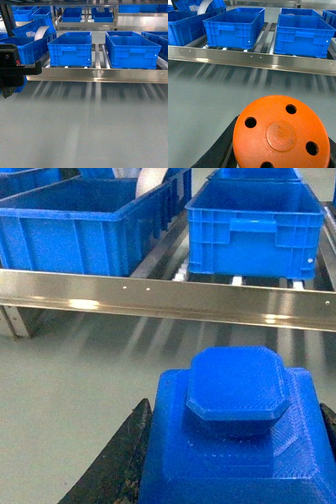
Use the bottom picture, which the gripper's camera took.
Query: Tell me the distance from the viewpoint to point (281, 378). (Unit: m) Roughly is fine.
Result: about 0.07 m
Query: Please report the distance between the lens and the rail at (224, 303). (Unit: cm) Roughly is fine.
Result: about 81 cm
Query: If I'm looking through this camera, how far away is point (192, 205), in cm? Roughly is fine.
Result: about 84 cm
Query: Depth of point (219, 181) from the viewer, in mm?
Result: about 1128 mm
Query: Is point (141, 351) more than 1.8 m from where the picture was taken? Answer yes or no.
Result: no
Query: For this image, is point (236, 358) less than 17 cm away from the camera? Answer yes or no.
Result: yes
